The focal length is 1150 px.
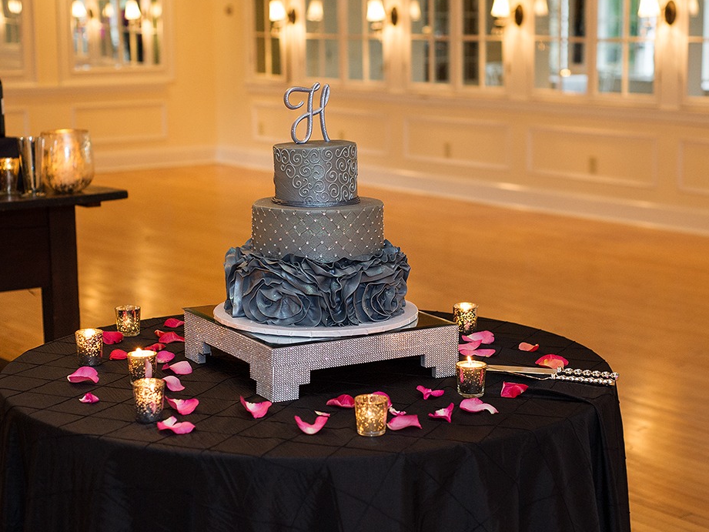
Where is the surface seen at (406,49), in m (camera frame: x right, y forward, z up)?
(0.43, 9.54, 1.80)

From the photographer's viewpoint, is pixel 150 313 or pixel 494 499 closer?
pixel 494 499

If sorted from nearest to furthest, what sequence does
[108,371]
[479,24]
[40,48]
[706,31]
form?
[108,371] → [706,31] → [479,24] → [40,48]

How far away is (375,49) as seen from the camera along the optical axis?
32.4 feet

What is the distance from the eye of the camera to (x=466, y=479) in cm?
175

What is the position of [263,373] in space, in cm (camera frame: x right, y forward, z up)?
(-15, 195, -18)

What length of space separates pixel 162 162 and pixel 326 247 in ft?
31.7

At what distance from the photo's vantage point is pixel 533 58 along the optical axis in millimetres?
8552

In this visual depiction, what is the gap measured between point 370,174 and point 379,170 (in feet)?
0.41

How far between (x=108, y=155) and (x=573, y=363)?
943 cm

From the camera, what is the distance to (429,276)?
628cm

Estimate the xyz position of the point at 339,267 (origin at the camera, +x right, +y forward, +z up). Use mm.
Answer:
(-28, 2055, -3)

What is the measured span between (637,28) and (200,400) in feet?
21.4

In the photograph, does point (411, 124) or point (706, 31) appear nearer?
point (706, 31)

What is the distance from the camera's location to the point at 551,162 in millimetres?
8558

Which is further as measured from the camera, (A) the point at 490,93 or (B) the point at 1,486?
(A) the point at 490,93

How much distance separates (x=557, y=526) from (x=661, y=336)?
3293mm

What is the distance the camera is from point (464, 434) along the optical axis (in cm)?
180

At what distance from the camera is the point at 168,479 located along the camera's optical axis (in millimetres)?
1725

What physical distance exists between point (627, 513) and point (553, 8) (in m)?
6.78

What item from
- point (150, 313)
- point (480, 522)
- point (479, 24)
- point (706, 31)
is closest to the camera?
point (480, 522)

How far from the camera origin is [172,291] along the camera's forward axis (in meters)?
5.96

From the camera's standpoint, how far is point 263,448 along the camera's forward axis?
1.73m
